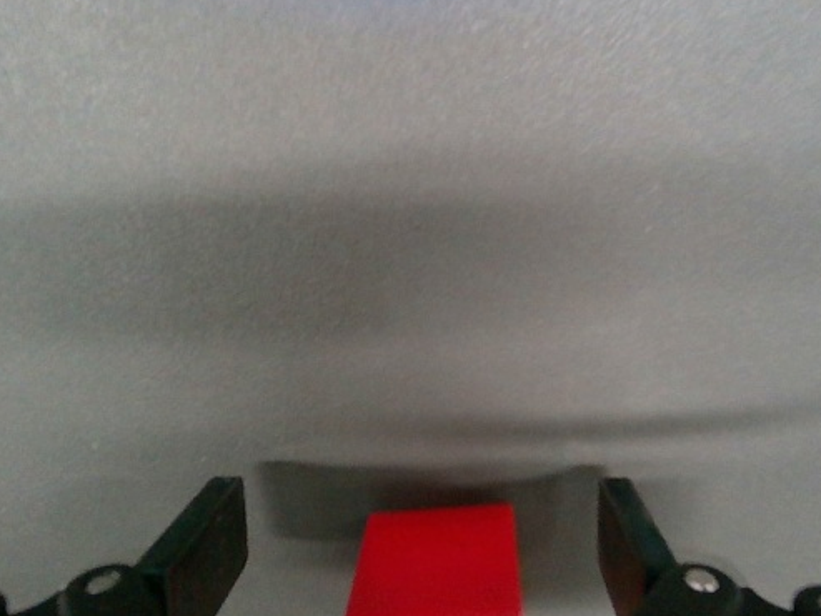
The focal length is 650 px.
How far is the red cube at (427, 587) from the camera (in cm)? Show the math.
Actual size ~ 3.4 cm
Edges: (352, 587), (520, 587)
Size in pixels = 520 - 352 = 168 px
Distance = focal length * actual size / size in pixels = 650 * 3.4 / 168 = 13.2 cm
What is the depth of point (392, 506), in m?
0.152
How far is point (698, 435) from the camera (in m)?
0.148
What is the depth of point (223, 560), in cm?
14.0
